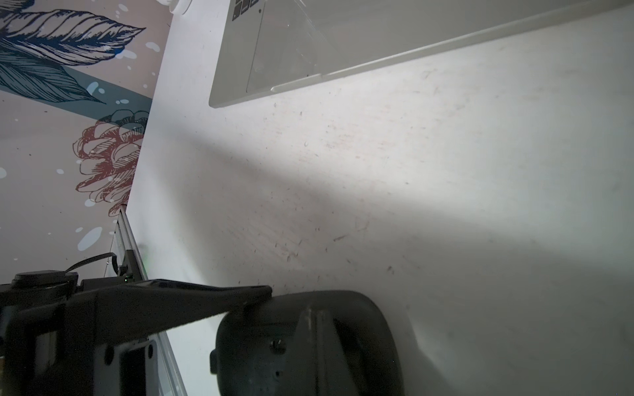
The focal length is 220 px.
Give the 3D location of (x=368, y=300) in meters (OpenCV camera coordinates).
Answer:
(0.023, 0.044, 0.100)

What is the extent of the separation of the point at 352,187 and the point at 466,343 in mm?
75

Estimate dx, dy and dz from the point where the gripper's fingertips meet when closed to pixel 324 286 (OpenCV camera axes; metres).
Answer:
(0.003, -0.003, 0.029)

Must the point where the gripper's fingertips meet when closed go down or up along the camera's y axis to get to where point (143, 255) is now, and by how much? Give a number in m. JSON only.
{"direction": "down", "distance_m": 0.041}

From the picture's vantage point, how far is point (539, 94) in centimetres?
7.6

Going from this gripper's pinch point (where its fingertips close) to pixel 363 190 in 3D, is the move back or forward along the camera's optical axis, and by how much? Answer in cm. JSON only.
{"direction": "forward", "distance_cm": 2.0}

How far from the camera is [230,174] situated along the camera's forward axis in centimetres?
20.9

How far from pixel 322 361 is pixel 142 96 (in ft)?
2.336

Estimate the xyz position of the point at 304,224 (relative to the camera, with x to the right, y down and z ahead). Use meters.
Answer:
(-0.008, 0.016, 0.139)

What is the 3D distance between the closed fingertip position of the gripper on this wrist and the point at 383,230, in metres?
0.048

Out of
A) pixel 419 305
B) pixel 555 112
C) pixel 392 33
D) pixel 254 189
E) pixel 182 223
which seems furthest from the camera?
pixel 182 223

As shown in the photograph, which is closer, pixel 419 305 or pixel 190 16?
pixel 419 305

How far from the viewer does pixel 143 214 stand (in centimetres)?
40.0

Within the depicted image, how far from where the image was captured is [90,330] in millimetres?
76

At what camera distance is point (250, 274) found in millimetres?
169

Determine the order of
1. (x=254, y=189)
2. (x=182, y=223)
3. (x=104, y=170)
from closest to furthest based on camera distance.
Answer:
1. (x=254, y=189)
2. (x=182, y=223)
3. (x=104, y=170)

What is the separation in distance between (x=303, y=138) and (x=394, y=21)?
7.7cm

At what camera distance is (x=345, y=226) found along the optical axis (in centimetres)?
11.9

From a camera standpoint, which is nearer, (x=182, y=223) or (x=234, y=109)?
(x=234, y=109)

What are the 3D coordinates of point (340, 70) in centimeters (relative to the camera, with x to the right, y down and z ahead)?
(1.4, -7.1, 13.5)

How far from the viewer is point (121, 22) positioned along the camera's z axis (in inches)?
19.61

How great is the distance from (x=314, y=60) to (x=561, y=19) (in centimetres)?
11.7

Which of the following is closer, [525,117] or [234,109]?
[525,117]

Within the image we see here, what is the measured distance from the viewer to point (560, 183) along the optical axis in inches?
2.75

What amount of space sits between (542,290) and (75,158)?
30.20 inches

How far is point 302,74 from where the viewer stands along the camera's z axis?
0.513 ft

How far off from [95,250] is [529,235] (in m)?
0.822
